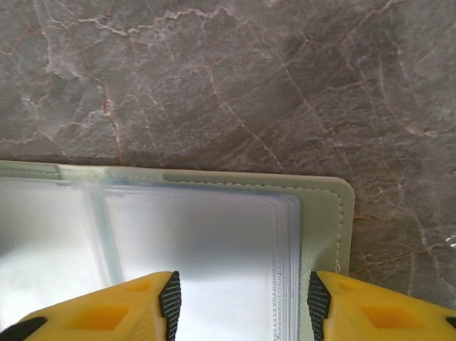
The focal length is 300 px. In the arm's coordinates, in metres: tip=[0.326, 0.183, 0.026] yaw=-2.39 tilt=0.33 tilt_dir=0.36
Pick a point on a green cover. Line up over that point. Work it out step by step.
Green cover: pixel (326, 198)
Going straight down, the gripper lands at: (251, 269)
Gap right in the image: about 0.022 m
Gap up in the image: about 0.028 m
Image right, in the arm's axes = (cos(yaw), sin(yaw)) = (cos(-2.39), sin(-2.39)) = (-0.731, -0.683)
Image up, in the arm's axes = (-sin(yaw), cos(yaw)) = (0.683, -0.731)
Move = gap right * image right + gap up * image up = 0.022 * (-0.731, -0.683) + 0.028 * (0.683, -0.731) = (0.003, -0.035) m
Goal = tip + move = (0.326, 0.183) + (0.003, -0.035) = (0.329, 0.148) m
Distance to move = sqrt(0.003^2 + (-0.035)^2) = 0.035 m
Lined up before moving (within 0.02 m)? 0.035 >= 0.02, so no
